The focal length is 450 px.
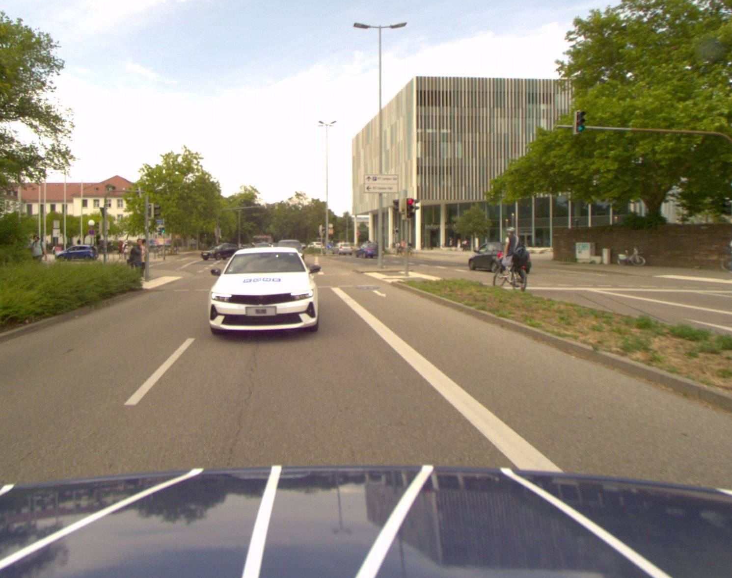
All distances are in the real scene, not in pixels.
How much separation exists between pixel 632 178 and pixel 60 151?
32693mm

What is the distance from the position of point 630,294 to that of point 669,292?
192 cm

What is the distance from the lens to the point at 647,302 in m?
13.4

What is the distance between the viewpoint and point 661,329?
9182 millimetres

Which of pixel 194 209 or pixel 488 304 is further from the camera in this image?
pixel 194 209

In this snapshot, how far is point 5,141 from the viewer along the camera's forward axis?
21.9 metres

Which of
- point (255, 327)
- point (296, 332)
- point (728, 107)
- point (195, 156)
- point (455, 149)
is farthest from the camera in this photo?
point (455, 149)

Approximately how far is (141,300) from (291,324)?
8.09 m

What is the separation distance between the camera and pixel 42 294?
25.6 feet

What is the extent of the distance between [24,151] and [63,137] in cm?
258

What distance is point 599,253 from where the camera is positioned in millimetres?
32154

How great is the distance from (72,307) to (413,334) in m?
7.14

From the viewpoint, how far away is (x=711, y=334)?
29.5 feet

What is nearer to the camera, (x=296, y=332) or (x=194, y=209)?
(x=296, y=332)

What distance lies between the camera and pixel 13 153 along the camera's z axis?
23.0 metres

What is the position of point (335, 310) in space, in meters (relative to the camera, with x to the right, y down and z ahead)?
(-0.84, 0.49, 10.59)

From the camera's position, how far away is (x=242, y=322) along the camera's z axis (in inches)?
254

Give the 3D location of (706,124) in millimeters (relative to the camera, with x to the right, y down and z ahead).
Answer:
(13307, -6778, 20581)

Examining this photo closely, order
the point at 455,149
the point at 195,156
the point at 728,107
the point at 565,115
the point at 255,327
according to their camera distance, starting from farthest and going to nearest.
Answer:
the point at 455,149 → the point at 195,156 → the point at 565,115 → the point at 728,107 → the point at 255,327

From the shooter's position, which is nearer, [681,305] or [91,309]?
[91,309]

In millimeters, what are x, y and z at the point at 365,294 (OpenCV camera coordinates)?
(-166, 133, 13653)

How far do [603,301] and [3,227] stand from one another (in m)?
23.4

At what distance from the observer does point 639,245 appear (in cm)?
2942
